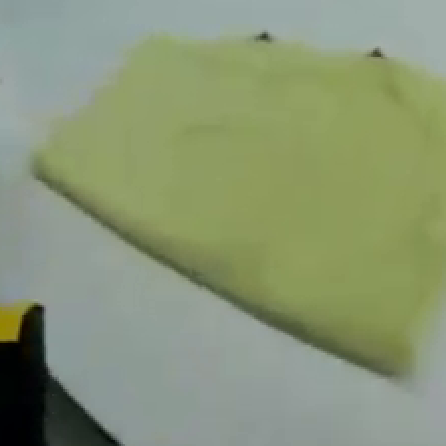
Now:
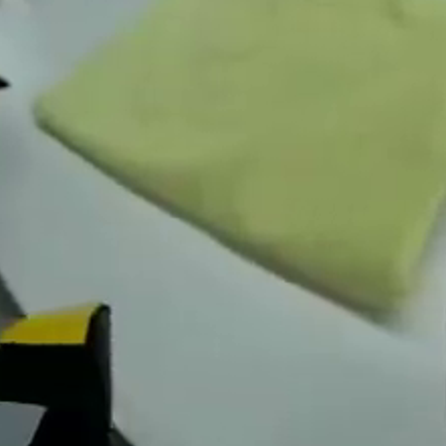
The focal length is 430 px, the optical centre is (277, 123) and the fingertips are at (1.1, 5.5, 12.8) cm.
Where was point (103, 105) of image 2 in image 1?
[106, 164]
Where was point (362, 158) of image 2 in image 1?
[371, 239]
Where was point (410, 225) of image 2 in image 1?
[417, 300]
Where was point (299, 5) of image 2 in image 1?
[298, 73]
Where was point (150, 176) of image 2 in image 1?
[155, 235]
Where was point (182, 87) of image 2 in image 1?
[186, 153]
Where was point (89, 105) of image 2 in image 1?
[88, 159]
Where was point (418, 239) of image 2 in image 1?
[425, 312]
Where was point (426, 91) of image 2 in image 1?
[425, 175]
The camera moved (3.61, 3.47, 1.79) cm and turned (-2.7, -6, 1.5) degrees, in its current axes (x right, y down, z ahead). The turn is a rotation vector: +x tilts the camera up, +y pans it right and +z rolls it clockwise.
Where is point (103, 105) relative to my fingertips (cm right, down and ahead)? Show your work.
Same point in image 1: (106, 164)
Lens distortion: significant, but it mostly cancels in the depth
Without the rotation = (106, 164) rotated by (2.7, 6, -1.5) degrees = (158, 146)
Parallax in x = 158 − 103 = 55 px
Pixels from centre = 158 − 277 = -119 px
Depth = (focal length × move right − pixels from centre × move ahead) / parallax = (430 × 3.61 − (-119) × 1.79) / 55 = (1552.3 − (-213.01)) / 55 = 1765.31 / 55 = 32.1 cm
Right of the camera ≈ -13.7 cm
Down from the camera ≈ -1.4 cm
Offset = (right, down, depth) − fingertips = (-13.7, -1.4, 32.1) − (1.1, 5.5, 12.8) = (-14.8, -6.9, 19.3) cm
Between the fingers? no
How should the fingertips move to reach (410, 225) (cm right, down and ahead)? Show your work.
Same point in image 1: (417, 300)
Lens distortion: too large to triangulate
Depth ≈ 16.3 cm
Right of the camera ≈ 5.3 cm
Down from the camera ≈ 4.1 cm
Offset = (right, down, depth) − fingertips = (5.3, 4.1, 16.3) − (1.1, 5.5, 12.8) = (4.2, -1.4, 3.5) cm
Between the fingers? no
